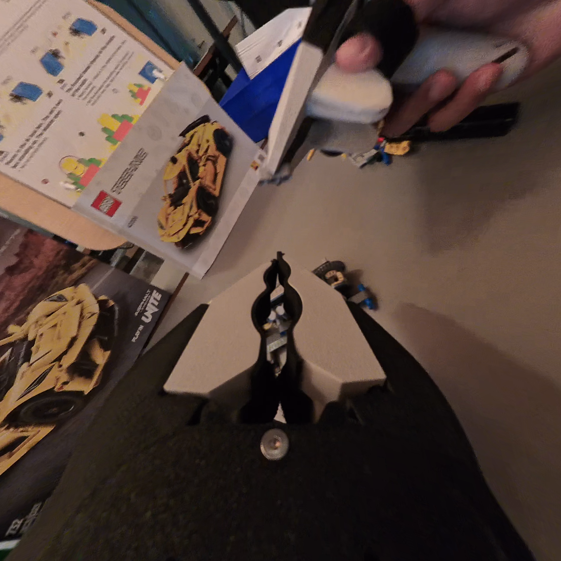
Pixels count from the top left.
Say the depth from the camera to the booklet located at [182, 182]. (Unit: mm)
Approximately 366 millimeters.
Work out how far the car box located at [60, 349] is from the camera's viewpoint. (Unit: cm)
Approximately 34.4 centimeters.
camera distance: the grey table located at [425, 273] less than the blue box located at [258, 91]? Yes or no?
Yes.
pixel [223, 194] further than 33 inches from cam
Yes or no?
No.
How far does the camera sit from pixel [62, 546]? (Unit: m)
Approximately 0.038 meters.
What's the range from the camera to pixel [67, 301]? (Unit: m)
Approximately 0.348 meters.
